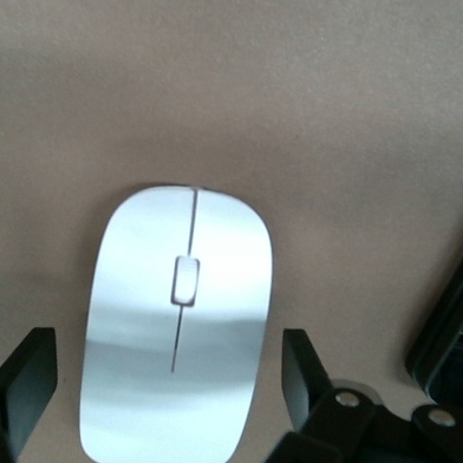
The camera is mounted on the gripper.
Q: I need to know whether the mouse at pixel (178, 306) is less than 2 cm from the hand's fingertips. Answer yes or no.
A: No
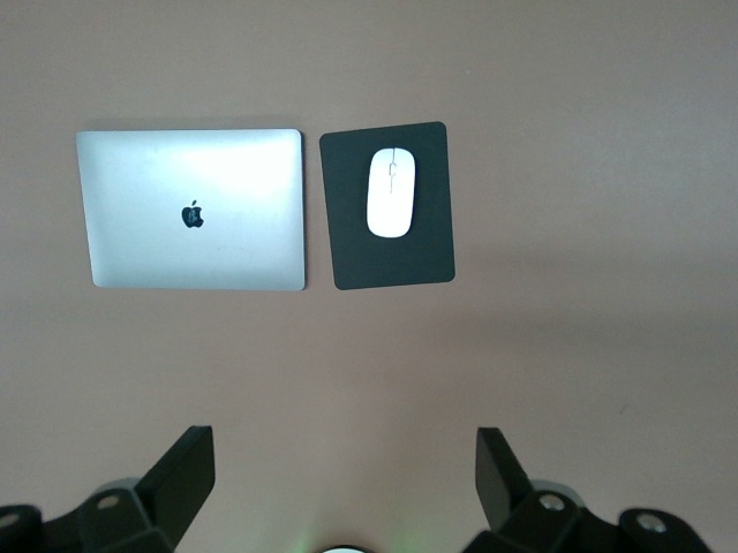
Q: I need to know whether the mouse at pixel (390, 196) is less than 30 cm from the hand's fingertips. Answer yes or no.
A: No
